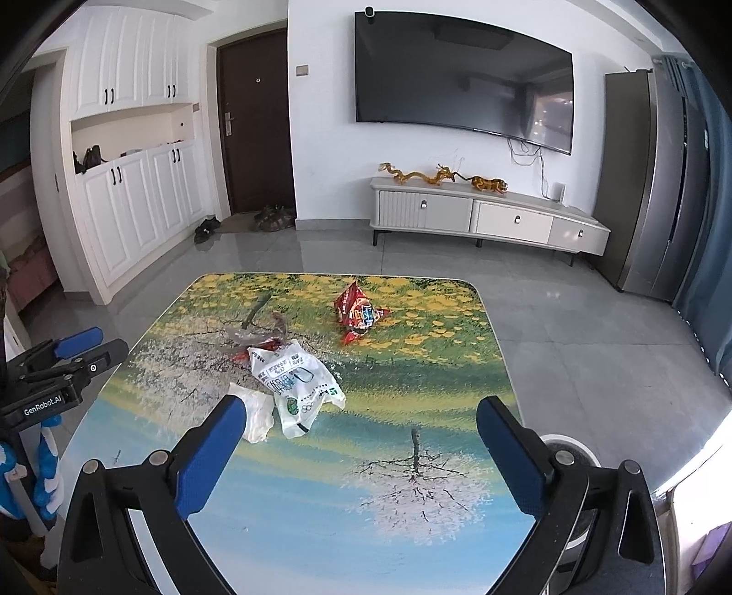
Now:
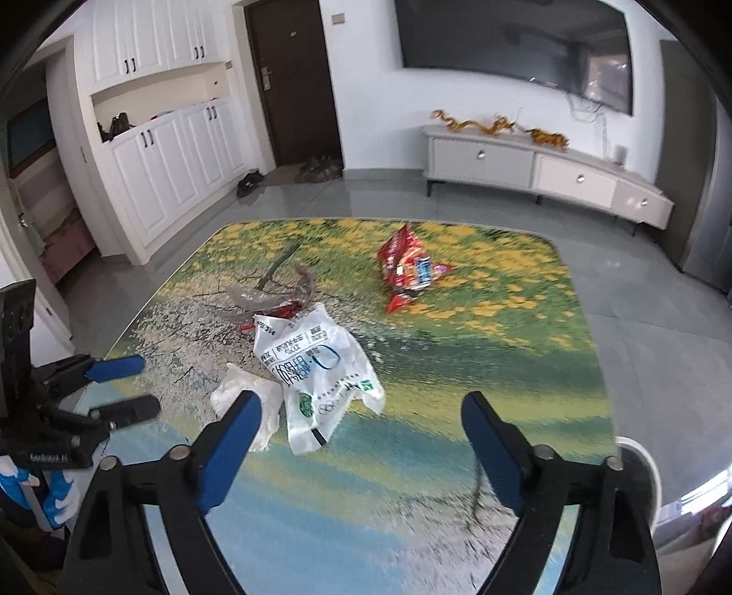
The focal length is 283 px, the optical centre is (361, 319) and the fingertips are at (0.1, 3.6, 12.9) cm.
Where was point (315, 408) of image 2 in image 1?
[299, 408]
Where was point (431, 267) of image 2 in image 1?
[373, 312]
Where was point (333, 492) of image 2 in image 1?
[315, 463]
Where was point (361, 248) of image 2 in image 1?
[320, 298]
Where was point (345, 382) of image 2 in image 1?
[318, 390]
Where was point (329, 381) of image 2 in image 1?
[307, 389]
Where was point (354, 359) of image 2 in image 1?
[323, 375]
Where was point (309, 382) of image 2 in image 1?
[294, 391]
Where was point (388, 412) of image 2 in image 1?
[349, 409]
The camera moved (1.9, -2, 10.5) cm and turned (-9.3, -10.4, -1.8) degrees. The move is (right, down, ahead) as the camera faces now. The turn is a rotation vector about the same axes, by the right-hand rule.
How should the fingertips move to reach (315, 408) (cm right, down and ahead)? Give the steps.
Same point in image 1: (299, 408)
Lens distortion: small
Without the rotation = (299, 408) rotated by (9.3, 10.4, 1.8) degrees = (351, 357)
Parallax in y = 357 - 408 = -51 px
Pixels from centre = 357 - 319 = 38 px
Depth = (focal length * move down - pixels from centre * move ahead) / parallax = (283 * (-2) - 38 * 10.5) / (-51) = (-566 - 399) / (-51) = -965 / (-51) = 18.9 cm
Right of the camera: about -3.2 cm
Down from the camera: about 6.3 cm
From the fingertips = (right, down, depth) - fingertips = (-3.2, 6.3, 18.9) - (0.1, 3.6, 12.9) = (-3.3, 2.7, 6.0) cm
Between the fingers? no
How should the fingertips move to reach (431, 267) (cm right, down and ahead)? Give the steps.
Same point in image 1: (373, 312)
Lens distortion: small
Without the rotation = (373, 312) rotated by (9.3, 10.4, 1.8) degrees = (427, 266)
Parallax in x = 427 - 431 = -4 px, too small to triangulate
Depth: about 28.1 cm
Right of the camera: about 7.2 cm
Down from the camera: about -5.3 cm
From the fingertips = (right, down, depth) - fingertips = (7.2, -5.3, 28.1) - (0.1, 3.6, 12.9) = (7.1, -8.9, 15.2) cm
Between the fingers? no
